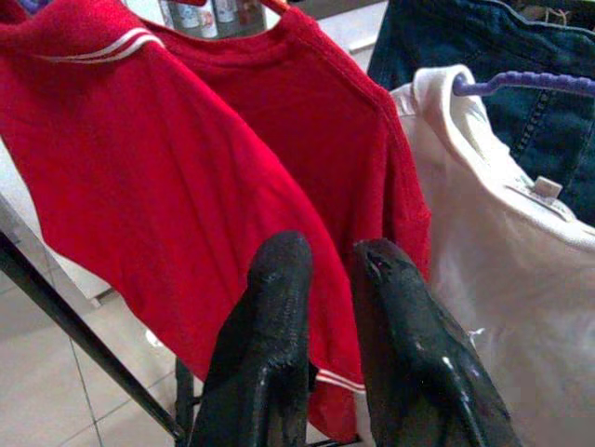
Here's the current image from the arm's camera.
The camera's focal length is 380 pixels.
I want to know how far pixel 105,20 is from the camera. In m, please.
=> 0.192
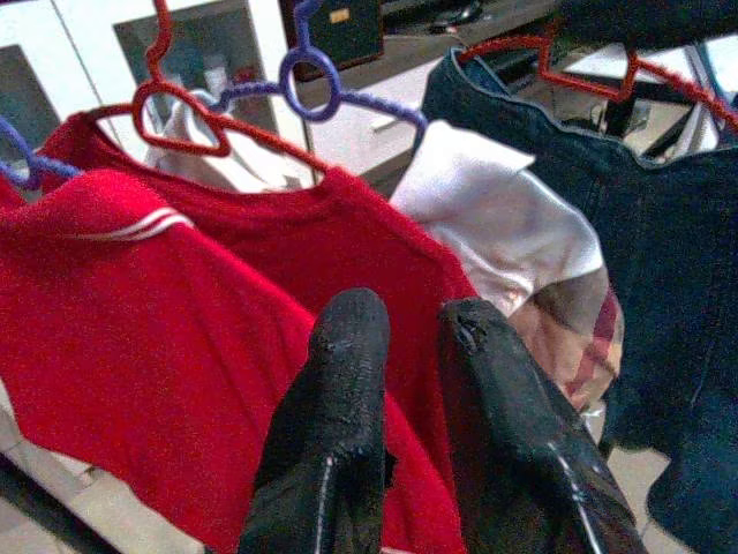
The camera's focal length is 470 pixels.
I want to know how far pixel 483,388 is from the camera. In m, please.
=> 0.068
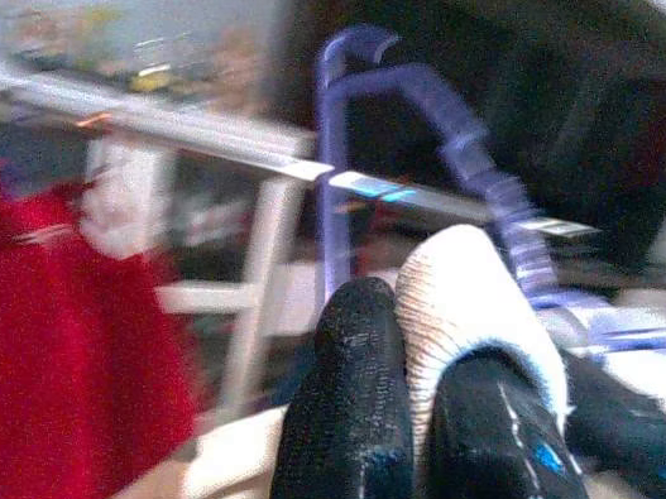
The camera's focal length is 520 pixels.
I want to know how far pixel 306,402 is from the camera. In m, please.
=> 0.062
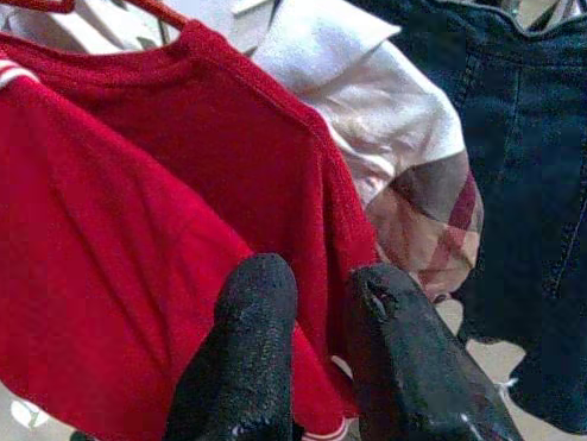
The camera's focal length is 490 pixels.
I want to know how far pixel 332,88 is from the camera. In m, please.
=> 0.259
